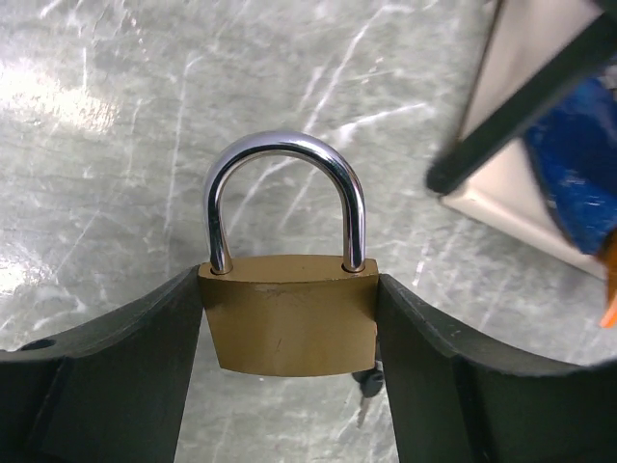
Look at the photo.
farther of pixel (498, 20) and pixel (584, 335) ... pixel (584, 335)
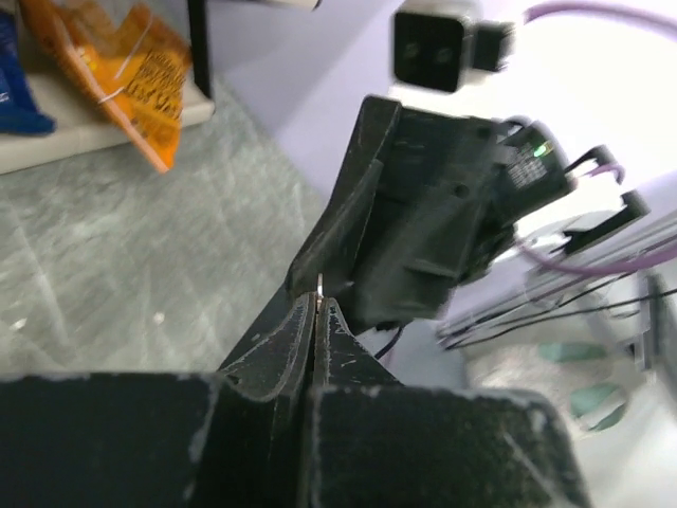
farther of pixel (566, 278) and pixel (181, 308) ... pixel (566, 278)
